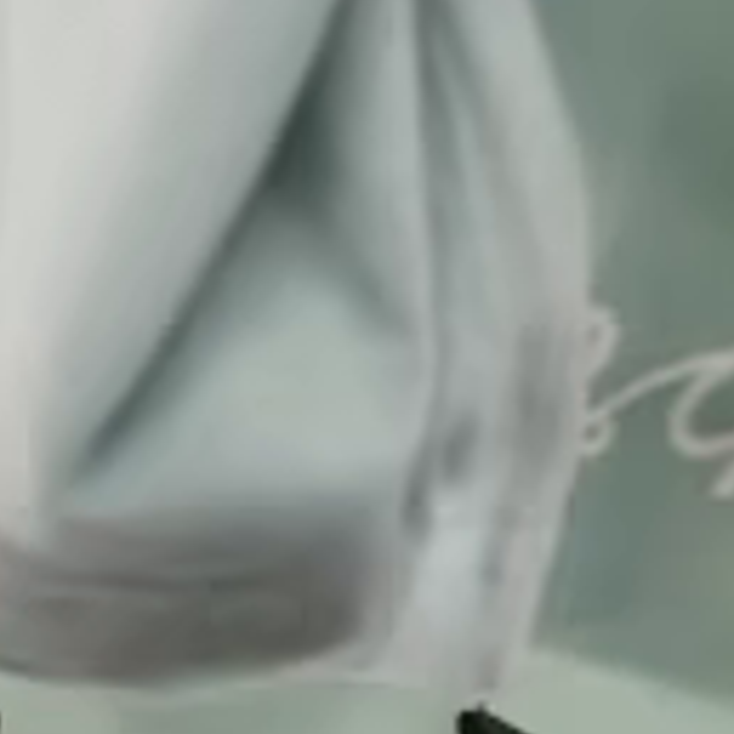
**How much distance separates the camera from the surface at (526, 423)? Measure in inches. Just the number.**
6.0

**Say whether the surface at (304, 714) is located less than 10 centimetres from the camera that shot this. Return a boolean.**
false

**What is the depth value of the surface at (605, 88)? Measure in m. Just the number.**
0.138

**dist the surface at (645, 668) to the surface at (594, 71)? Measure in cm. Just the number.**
7.0

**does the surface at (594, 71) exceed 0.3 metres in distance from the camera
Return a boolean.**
false

